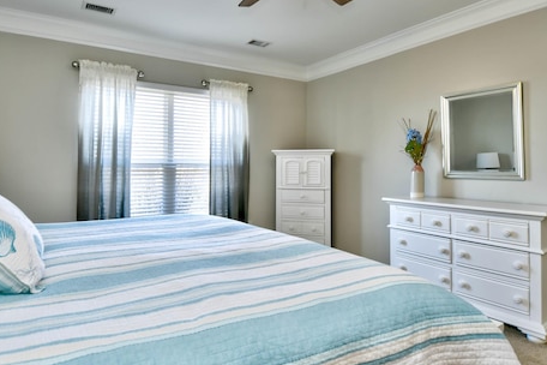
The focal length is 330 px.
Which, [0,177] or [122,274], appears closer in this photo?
[122,274]

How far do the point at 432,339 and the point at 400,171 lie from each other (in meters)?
2.71

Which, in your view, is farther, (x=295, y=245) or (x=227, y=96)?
(x=227, y=96)

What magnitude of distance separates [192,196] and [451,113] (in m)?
2.77

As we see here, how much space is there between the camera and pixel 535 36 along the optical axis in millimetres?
2731

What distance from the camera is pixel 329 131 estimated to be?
4385 mm

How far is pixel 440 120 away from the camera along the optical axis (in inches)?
129

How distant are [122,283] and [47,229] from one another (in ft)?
4.11

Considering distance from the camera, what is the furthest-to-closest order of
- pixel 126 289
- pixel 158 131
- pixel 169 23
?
pixel 158 131 → pixel 169 23 → pixel 126 289

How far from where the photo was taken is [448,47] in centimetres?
322

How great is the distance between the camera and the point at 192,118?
377cm

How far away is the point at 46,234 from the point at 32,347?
1413 millimetres

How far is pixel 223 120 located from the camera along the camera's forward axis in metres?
3.91

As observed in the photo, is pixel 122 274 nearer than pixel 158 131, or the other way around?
pixel 122 274

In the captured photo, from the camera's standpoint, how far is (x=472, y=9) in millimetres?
2935

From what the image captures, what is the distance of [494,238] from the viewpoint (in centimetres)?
258

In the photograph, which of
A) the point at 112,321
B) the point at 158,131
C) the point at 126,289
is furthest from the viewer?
the point at 158,131

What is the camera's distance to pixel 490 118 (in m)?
2.99

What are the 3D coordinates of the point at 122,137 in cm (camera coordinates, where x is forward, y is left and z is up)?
(324, 155, 46)

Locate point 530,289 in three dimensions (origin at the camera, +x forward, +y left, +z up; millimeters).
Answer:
(2455, -1691, -701)

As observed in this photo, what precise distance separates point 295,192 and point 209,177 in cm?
106

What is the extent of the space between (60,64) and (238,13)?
1.78m

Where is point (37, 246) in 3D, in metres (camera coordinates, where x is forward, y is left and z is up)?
(1.34, 1.00, -0.27)
